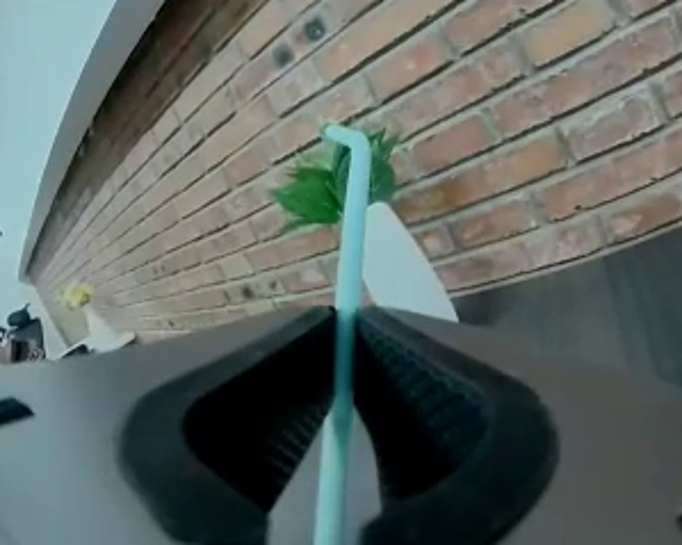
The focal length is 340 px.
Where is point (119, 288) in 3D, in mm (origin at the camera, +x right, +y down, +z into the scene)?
(-889, 116, 1321)

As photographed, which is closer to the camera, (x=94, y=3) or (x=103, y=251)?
(x=94, y=3)

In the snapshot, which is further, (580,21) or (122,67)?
(122,67)

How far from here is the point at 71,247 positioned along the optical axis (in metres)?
1.54

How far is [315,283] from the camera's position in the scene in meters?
0.67

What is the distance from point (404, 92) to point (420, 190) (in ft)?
0.45

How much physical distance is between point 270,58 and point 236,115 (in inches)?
5.29

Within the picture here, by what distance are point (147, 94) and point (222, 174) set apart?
0.29 metres

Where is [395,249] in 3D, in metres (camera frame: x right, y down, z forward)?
(0.057, -0.022, 0.362)

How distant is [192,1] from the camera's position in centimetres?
46.1

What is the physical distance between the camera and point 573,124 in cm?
32.0

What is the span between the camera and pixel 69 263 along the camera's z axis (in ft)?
5.63

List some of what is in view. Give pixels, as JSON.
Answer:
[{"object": "straw", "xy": [352, 247]}]

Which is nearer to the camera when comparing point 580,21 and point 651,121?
point 580,21

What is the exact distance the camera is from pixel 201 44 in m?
0.50

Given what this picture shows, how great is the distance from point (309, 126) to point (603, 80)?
1.327 feet

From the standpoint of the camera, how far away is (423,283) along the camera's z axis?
37.4 centimetres

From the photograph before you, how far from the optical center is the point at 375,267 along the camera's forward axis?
37.5cm
